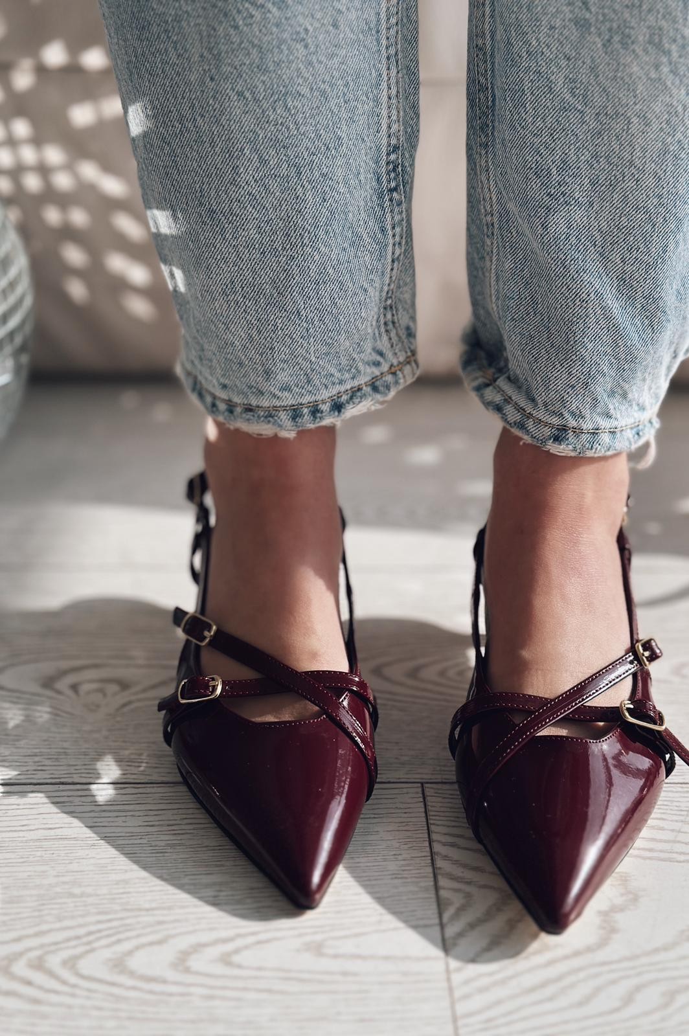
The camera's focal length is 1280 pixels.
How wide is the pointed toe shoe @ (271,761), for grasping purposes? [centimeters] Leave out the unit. 8.8
